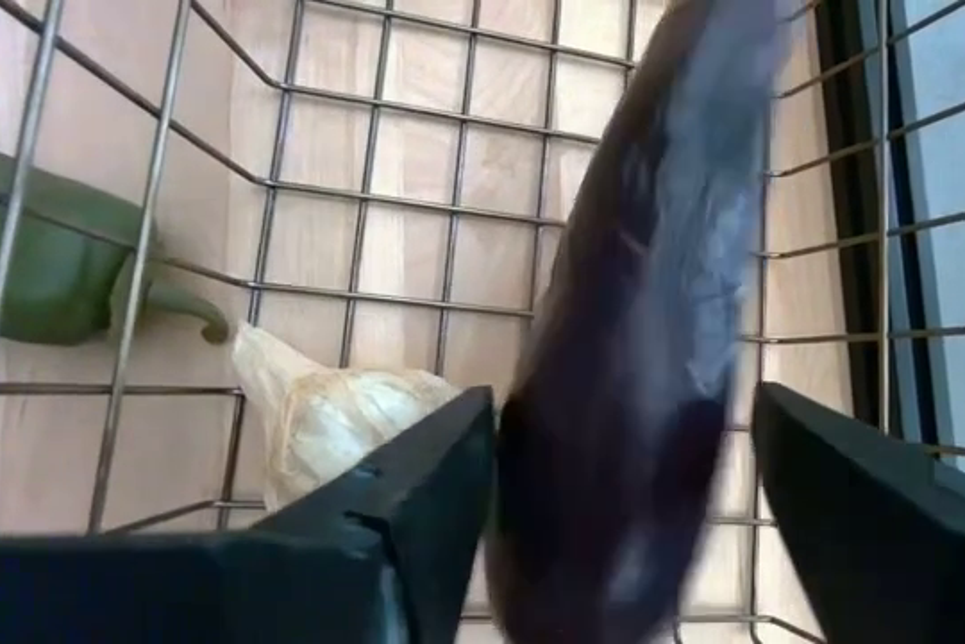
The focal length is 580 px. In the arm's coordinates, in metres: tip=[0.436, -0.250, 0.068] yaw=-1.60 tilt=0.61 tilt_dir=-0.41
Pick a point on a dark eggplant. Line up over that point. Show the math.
Dark eggplant: pixel (644, 340)
Spot straight below the gripper: (616, 423)
Error right in the image: about -0.003 m
Error up in the image: about 0.012 m
Image right, in the arm's axes = (cos(yaw), sin(yaw)) = (cos(-1.60), sin(-1.60)) = (-0.029, -1.000)
Image up, in the arm's axes = (-sin(yaw), cos(yaw)) = (1.000, -0.029)
Move = error right * image right + error up * image up = -0.003 * (-0.029, -1.000) + 0.012 * (1.000, -0.029) = (0.012, 0.003) m
New position = tip + move = (0.436, -0.250) + (0.012, 0.003) = (0.448, -0.247) m
Length of the move = sqrt(0.012^2 + 0.003^2) = 0.012 m
Lined up before moving (within 0.02 m)? 0.012 < 0.02, so yes
